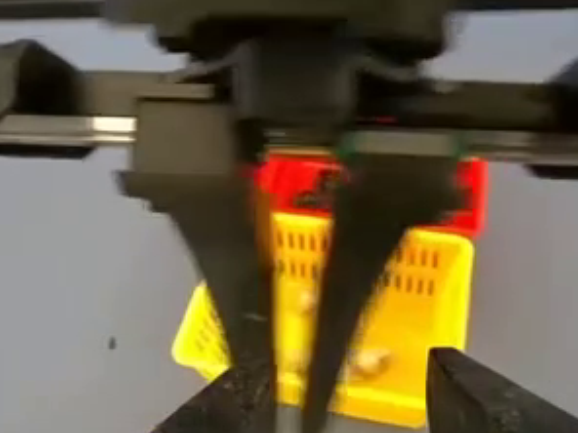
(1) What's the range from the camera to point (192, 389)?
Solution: 38.7 centimeters.
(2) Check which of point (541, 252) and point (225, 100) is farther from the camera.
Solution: Point (541, 252) lies farther out.
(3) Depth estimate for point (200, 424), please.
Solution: Approximately 7.3 centimeters.
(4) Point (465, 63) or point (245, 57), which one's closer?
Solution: Going with point (245, 57).
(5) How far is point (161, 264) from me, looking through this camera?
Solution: 45.5 centimeters, roughly.
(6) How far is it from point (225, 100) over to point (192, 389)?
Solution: roughly 28.8 centimeters
